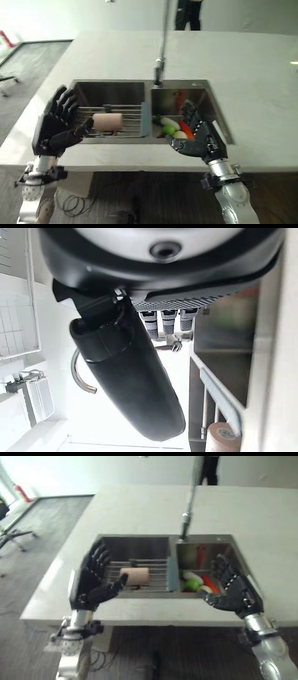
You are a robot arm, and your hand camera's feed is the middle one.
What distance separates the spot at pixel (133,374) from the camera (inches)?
2.5 inches
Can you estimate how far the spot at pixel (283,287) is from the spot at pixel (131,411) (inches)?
6.9 inches
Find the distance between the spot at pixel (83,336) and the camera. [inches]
2.2 inches
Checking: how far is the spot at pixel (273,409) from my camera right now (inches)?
5.5 inches
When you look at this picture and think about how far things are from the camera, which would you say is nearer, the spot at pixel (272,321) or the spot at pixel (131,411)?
the spot at pixel (131,411)
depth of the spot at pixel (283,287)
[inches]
5.2 inches
